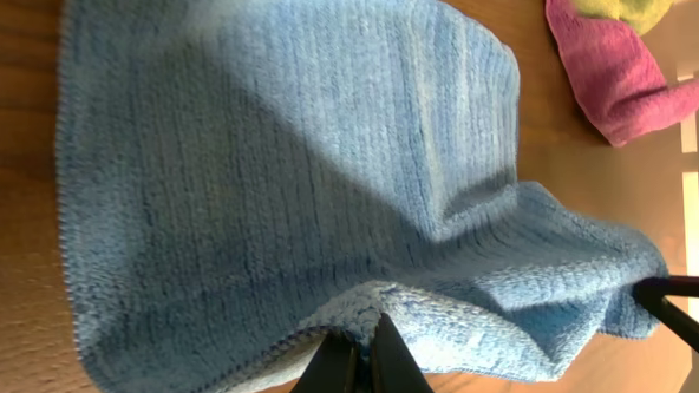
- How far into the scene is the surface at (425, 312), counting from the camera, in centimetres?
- 12.1 cm
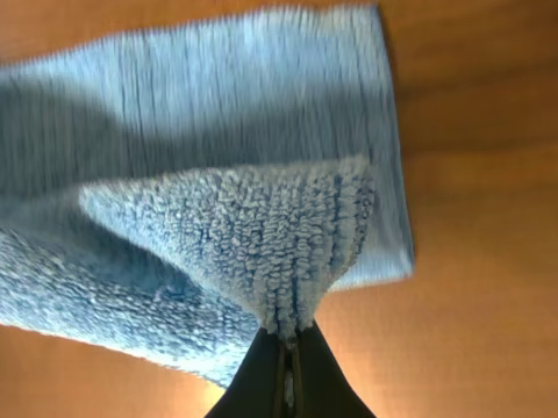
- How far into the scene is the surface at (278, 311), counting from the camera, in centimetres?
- 9.2 cm
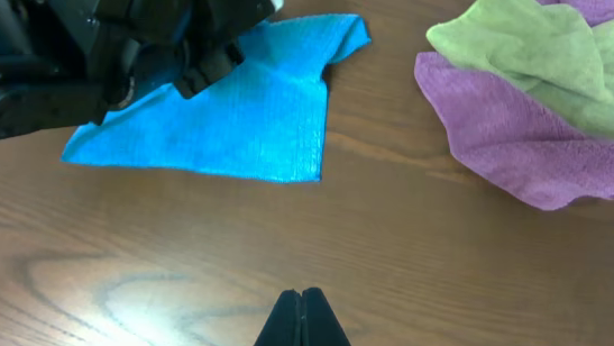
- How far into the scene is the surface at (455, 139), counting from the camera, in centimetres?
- 40.8 cm
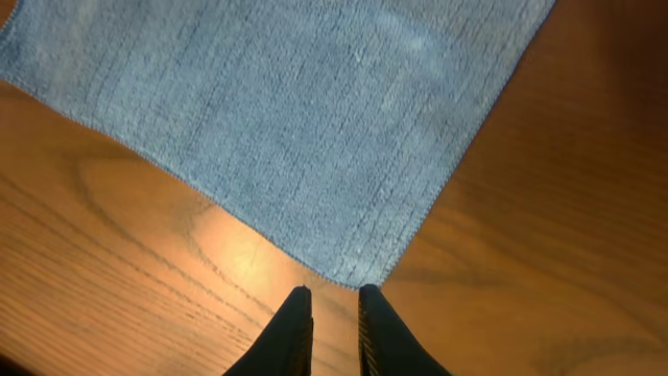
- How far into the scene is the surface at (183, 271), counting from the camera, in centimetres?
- 22.7 cm
